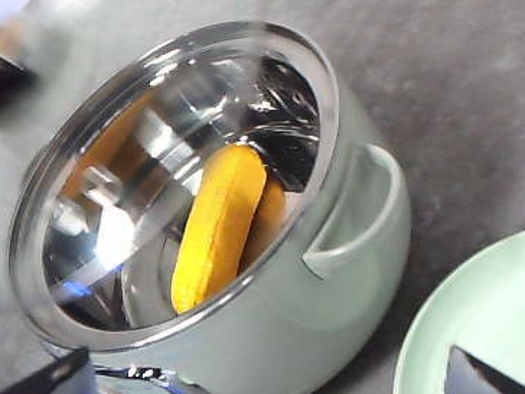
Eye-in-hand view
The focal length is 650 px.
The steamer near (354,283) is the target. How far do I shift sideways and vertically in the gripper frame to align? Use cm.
Shift 4.6 cm right and 8.0 cm down.
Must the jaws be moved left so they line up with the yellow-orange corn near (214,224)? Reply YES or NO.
YES
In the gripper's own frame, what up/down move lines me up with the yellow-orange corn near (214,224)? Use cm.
You'd move 6.9 cm down.
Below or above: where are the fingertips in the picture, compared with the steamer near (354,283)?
In the picture, the fingertips are below the steamer near (354,283).
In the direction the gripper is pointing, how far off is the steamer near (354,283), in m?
0.208 m forward.
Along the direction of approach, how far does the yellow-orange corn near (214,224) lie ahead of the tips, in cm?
27.4 cm forward.
